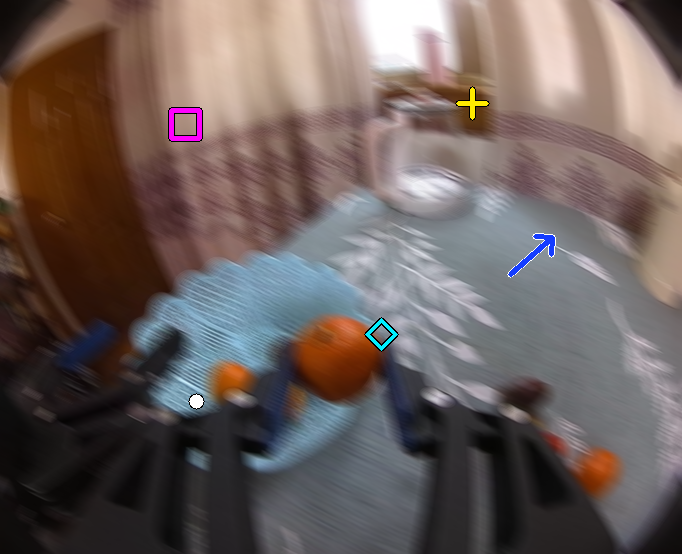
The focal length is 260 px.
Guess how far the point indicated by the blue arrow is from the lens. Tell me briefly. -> Its depth is about 31.1 cm.
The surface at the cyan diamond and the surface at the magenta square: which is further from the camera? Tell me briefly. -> My answer is the surface at the magenta square.
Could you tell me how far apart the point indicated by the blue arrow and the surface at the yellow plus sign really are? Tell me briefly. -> It comes to 35.1 cm.
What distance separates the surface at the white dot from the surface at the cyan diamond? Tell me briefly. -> Approximately 18.6 cm.
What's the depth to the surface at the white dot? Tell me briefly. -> Roughly 19.4 cm from the viewpoint.
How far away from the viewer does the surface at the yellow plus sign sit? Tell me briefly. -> It's 43.1 cm away.
